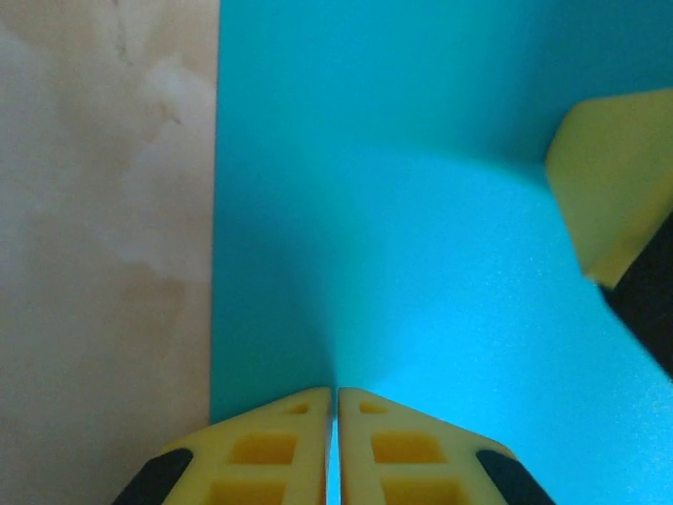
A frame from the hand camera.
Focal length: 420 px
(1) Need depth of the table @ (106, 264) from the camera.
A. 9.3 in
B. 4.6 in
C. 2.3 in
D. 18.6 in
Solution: C. 2.3 in
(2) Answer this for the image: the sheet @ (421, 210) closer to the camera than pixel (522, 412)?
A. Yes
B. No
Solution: A. Yes
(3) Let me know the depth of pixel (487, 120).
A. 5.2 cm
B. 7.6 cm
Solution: B. 7.6 cm
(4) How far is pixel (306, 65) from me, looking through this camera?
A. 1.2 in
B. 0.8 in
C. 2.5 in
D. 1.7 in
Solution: C. 2.5 in
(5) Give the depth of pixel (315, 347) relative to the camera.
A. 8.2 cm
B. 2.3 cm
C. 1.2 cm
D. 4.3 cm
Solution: A. 8.2 cm
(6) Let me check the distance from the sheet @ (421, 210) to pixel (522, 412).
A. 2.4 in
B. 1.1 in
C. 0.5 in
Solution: A. 2.4 in
